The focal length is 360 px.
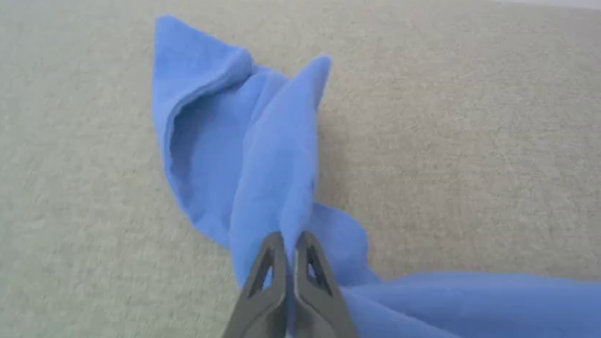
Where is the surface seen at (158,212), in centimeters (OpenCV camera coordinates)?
(-7.3, 2.3, 18.3)

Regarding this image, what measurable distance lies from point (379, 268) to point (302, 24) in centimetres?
23.0

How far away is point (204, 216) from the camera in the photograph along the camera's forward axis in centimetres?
17.5

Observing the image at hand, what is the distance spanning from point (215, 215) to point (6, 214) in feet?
0.375

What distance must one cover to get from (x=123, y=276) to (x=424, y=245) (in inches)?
5.63

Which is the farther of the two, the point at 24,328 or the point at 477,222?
the point at 477,222

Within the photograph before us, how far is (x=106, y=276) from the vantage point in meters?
0.161

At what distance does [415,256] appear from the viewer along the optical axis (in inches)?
6.57

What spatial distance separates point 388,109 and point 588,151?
0.416ft

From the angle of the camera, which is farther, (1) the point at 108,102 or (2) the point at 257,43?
(2) the point at 257,43

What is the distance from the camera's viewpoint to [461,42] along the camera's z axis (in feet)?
0.976

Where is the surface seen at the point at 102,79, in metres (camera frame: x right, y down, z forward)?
(-0.144, -0.065, 0.261)

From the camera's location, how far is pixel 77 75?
26.6 cm

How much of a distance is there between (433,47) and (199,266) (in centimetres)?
24.7

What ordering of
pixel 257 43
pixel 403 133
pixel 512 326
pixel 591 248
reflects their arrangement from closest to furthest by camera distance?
pixel 512 326
pixel 591 248
pixel 403 133
pixel 257 43

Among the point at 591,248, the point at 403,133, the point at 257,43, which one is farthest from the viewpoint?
the point at 257,43

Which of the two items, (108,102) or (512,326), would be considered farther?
(108,102)

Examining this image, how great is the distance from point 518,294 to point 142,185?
0.186m

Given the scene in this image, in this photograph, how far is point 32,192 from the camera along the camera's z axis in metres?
0.193

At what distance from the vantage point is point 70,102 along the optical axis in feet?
0.802

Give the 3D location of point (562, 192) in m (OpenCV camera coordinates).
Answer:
(0.146, 0.013, 0.194)

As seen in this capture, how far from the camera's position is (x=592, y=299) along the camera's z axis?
137 millimetres

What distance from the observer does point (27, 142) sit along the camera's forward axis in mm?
219
